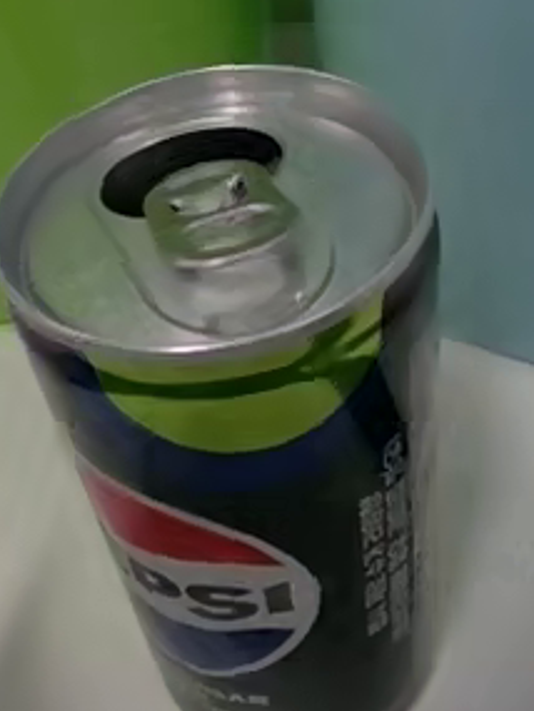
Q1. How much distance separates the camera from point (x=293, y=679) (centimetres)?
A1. roughly 14.5 cm

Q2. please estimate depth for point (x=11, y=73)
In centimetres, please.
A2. roughly 20.7 cm

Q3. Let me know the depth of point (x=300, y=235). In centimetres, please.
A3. roughly 10.6 cm

